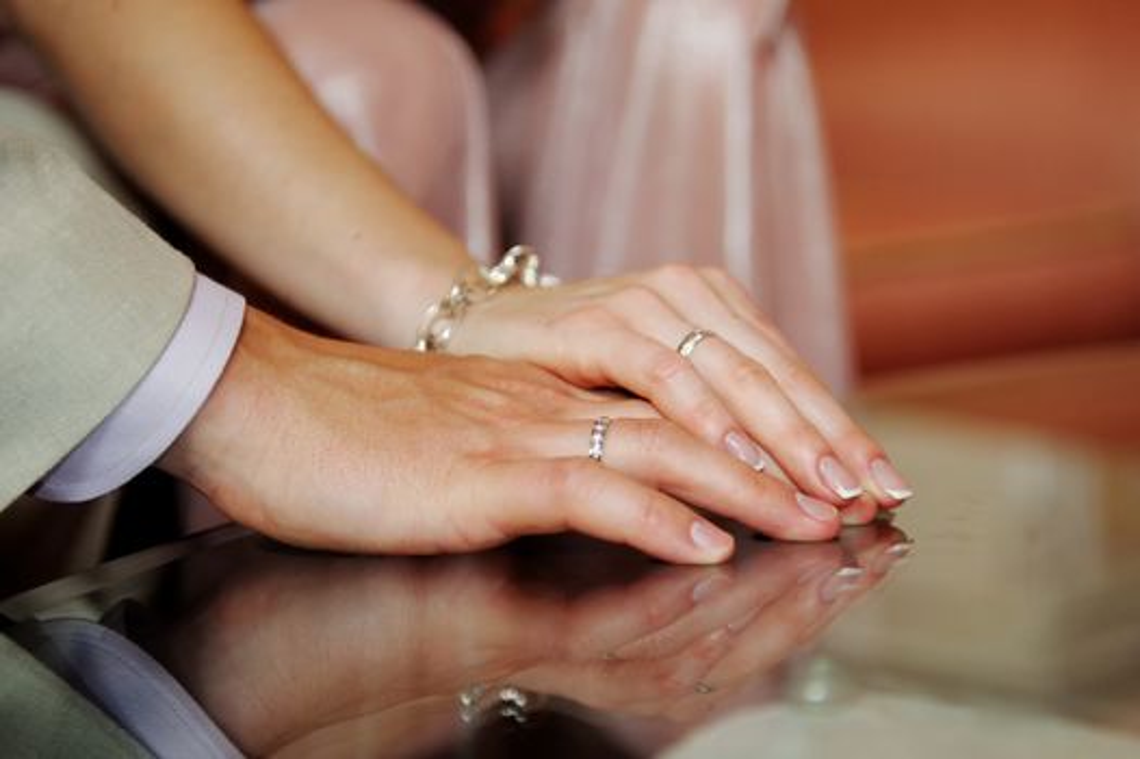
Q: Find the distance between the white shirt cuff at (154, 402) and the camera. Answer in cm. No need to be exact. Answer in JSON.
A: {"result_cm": 78}
